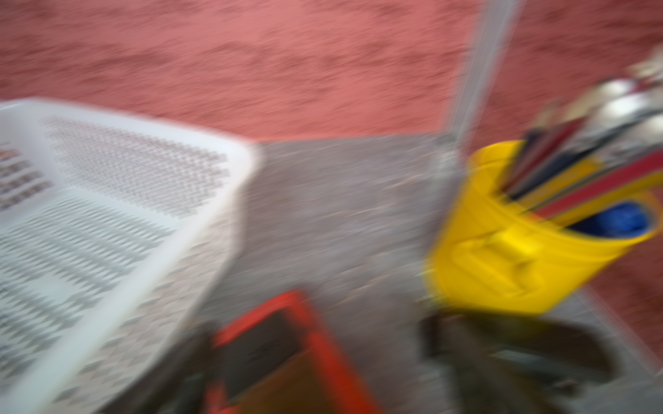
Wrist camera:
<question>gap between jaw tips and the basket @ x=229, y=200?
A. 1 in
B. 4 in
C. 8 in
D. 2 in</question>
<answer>B.</answer>
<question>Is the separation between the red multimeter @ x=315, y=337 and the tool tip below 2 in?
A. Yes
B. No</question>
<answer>B.</answer>
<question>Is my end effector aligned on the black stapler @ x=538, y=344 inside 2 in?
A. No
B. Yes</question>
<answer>A.</answer>
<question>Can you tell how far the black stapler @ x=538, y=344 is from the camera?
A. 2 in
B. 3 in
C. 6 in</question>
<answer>C.</answer>
